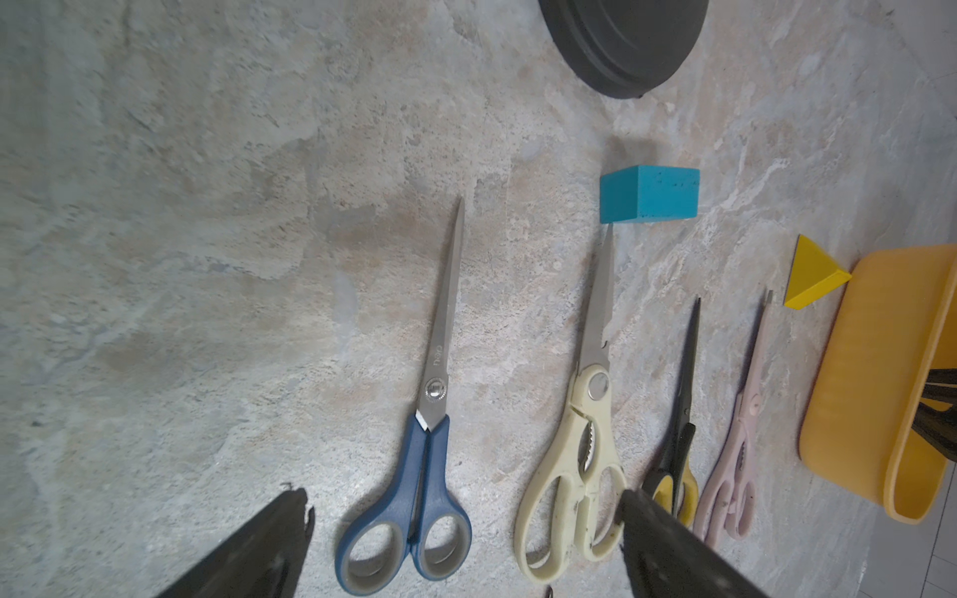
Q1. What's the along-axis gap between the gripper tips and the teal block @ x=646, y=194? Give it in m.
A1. 0.114 metres

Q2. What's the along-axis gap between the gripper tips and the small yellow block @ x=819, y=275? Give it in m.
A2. 0.197 metres

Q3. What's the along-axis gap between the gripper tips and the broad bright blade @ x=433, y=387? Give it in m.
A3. 0.062 metres

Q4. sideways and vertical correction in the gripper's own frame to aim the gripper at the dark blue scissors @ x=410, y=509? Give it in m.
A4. Left by 0.025 metres, down by 0.056 metres

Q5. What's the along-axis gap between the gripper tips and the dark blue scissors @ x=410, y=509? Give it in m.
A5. 0.036 metres

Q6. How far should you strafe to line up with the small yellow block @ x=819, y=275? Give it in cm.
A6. Right by 29.1 centimetres

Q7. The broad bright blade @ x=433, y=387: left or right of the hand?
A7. Left

